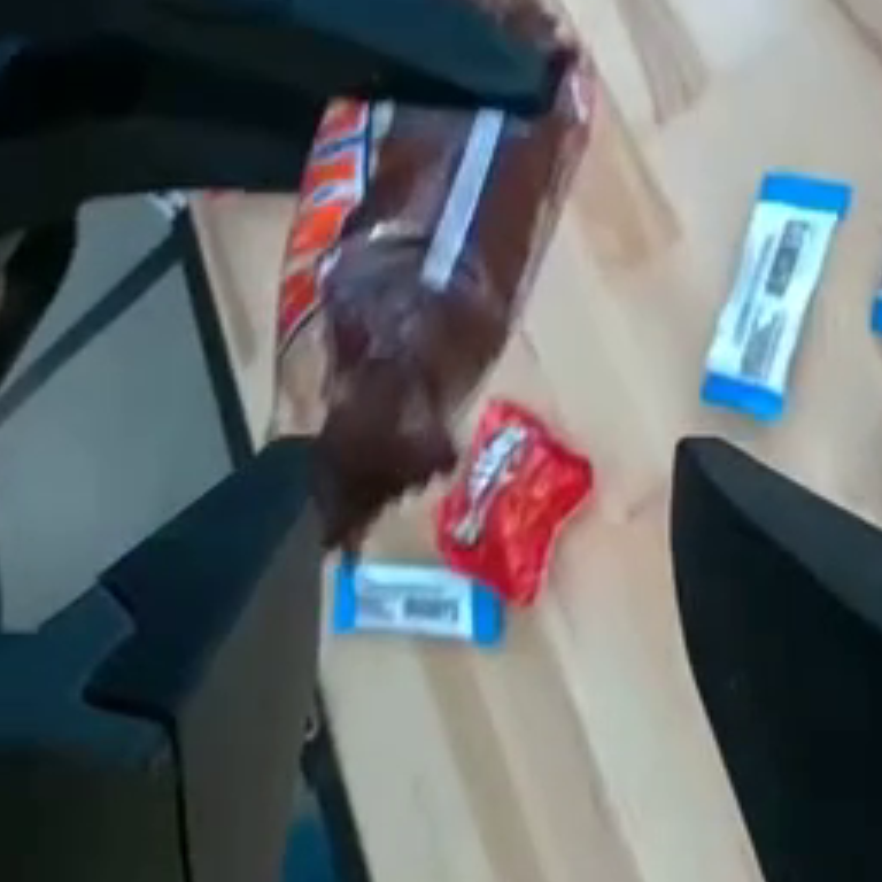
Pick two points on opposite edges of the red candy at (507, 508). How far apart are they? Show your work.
True span ≈ 7.0 cm
Endpoints: (472, 577), (546, 433)
Apparent span = √((546 − 472)² + (577 − 433)²) = 162 px
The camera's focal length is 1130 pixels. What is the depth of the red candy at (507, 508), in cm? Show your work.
Depth = focal length × true span / apparent span = 1130 × 7.0 / 162 = 48.8 cm
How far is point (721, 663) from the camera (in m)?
0.093
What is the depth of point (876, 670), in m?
0.071
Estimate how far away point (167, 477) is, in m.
2.123
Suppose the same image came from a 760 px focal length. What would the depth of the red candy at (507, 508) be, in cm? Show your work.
Depth = focal length × true span / apparent span = 760 × 7.0 / 162 = 32.8 cm
